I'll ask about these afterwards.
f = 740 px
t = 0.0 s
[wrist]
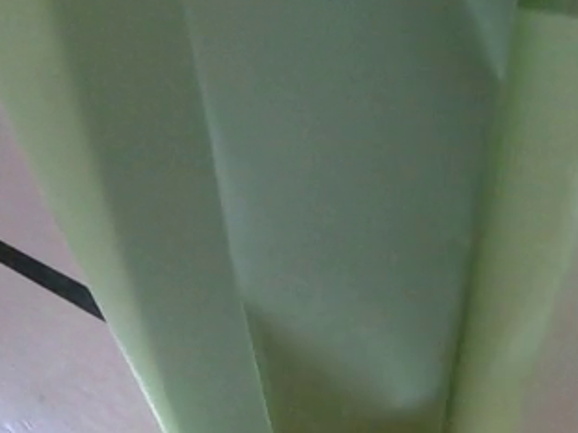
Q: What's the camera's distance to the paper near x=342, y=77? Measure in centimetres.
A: 7.4
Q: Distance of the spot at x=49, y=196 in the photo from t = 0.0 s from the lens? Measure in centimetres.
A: 10.6
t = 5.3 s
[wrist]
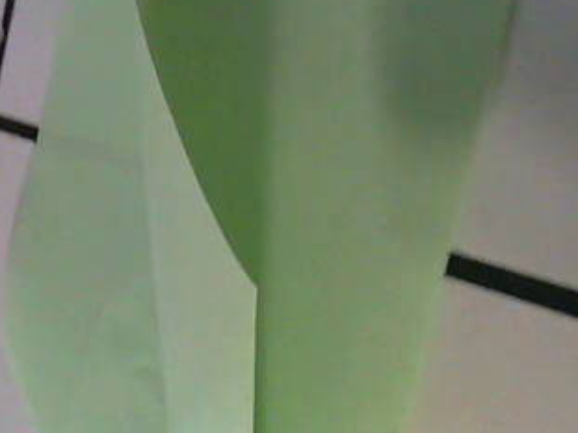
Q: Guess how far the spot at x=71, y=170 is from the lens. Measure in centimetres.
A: 15.7
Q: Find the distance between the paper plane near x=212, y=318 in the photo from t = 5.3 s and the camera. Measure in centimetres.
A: 13.6
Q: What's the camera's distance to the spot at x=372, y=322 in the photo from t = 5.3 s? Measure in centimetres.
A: 12.1
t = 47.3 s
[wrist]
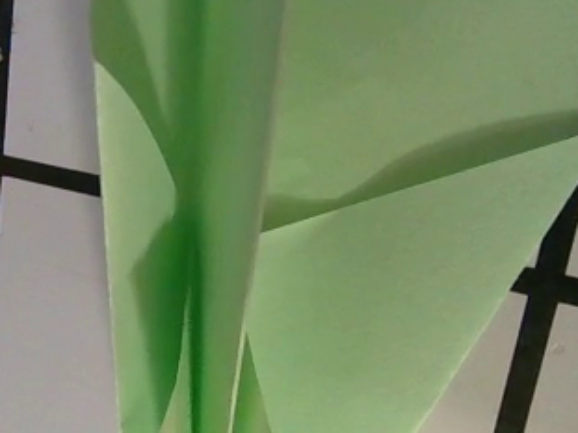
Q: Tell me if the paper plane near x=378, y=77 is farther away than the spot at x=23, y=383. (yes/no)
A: No.
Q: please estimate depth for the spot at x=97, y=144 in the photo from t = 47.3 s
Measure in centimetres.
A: 12.9
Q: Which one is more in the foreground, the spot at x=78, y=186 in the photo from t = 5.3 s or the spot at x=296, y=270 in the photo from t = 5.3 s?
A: spot at x=296, y=270 in the photo from t = 5.3 s
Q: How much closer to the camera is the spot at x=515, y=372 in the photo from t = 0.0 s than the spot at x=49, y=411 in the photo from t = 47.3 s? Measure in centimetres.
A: 6.9
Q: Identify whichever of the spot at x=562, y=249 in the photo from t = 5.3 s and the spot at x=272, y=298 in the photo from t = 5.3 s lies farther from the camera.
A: spot at x=272, y=298 in the photo from t = 5.3 s
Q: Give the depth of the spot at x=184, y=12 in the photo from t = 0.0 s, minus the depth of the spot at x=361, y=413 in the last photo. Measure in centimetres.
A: -3.2
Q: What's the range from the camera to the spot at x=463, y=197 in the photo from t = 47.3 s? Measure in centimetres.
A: 10.8
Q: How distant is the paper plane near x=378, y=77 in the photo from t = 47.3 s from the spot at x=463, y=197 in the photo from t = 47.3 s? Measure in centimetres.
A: 2.1
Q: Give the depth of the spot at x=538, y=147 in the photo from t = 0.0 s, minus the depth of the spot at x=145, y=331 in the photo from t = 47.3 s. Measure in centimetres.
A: -5.9
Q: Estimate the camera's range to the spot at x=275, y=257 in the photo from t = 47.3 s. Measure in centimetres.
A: 11.7
